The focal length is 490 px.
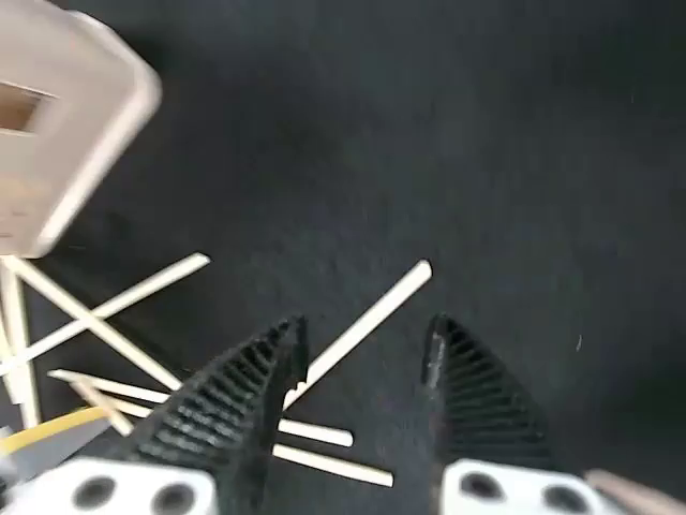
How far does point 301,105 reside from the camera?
24.5 cm

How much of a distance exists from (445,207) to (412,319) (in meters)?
0.060

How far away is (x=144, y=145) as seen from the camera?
271 mm

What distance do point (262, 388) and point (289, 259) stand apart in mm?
162

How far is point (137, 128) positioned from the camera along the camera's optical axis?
26.9 centimetres

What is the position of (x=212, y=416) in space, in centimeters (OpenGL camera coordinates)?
(-2.4, -3.1, -9.3)

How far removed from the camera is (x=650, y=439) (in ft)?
0.779

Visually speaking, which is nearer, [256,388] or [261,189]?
[256,388]

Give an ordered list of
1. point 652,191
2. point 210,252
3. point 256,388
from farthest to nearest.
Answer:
point 210,252
point 652,191
point 256,388

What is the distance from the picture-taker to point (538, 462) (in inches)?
3.19

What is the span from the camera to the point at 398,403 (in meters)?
0.265

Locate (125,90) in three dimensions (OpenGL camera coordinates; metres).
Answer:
(-0.108, 0.083, -0.250)

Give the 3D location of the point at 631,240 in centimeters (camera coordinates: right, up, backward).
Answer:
(13.4, 0.5, -22.1)

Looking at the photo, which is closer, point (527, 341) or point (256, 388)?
point (256, 388)

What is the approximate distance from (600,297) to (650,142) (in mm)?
72

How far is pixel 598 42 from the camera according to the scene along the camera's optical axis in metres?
0.210

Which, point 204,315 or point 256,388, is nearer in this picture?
point 256,388

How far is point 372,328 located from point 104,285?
166 millimetres

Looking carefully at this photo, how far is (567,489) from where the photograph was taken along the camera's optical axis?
0.075 m

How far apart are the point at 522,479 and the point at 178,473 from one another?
54 millimetres

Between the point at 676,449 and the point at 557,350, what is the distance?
7.4 centimetres

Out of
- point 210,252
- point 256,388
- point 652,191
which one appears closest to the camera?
point 256,388

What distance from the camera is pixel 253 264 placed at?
26.8 cm
